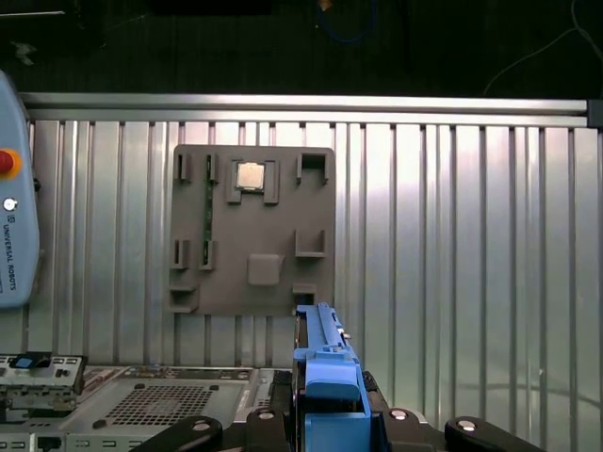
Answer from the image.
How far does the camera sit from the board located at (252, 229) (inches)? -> 18.6 inches
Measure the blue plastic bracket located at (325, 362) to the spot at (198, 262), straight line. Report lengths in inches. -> 14.7 inches
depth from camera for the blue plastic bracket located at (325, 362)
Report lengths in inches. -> 4.9 inches
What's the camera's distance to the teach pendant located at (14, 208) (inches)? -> 17.4 inches
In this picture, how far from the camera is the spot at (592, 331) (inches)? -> 19.1 inches
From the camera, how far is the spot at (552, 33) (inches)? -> 52.6 inches
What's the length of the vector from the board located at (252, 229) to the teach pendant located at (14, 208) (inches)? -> 11.2 inches
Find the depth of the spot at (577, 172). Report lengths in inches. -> 19.3 inches
